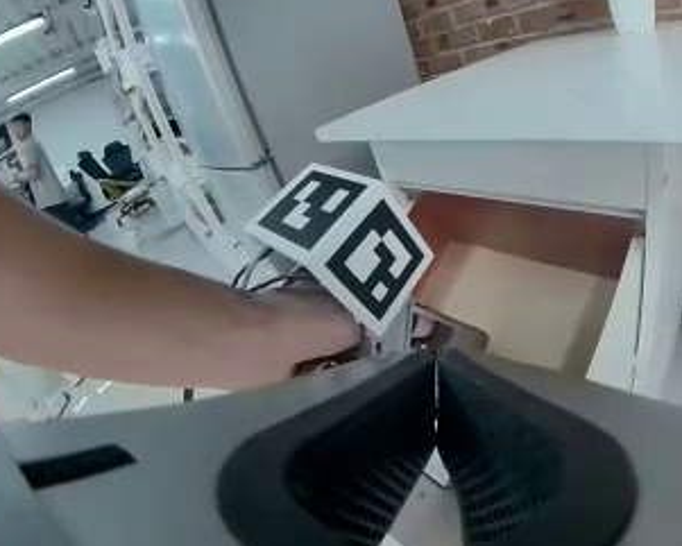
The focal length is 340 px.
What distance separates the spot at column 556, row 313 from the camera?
I'd say 0.326 meters.
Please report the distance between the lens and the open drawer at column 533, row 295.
0.355 meters from the camera.
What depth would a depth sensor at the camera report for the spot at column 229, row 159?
0.728 meters, roughly.
